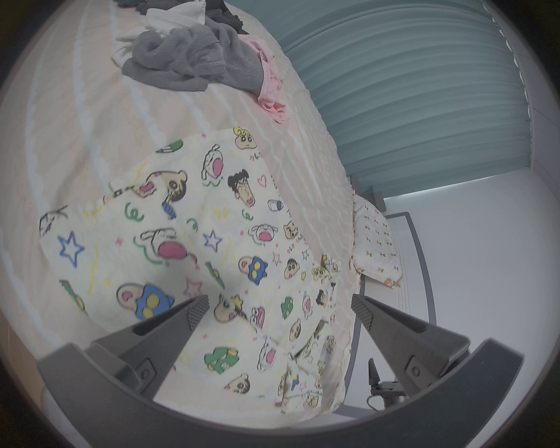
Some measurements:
<question>From the camera, how far is the spot at 184,192 in cm? Round it.</question>
<answer>16 centimetres</answer>
<question>Give me the range from the camera to the spot at 272,102. Answer in cm. Round it.</question>
<answer>33 centimetres</answer>
<question>Would the spot at 285,283 be more than 10 centimetres from the camera in this shot? Return a boolean.</question>
<answer>true</answer>
<question>Of the spot at 152,197 and the spot at 196,248, which lies nearer to the camera?</question>
<answer>the spot at 152,197</answer>
<question>Please tell me the depth of the spot at 206,190 as seen from the camera. Answer in cm. Round it.</question>
<answer>19 centimetres</answer>
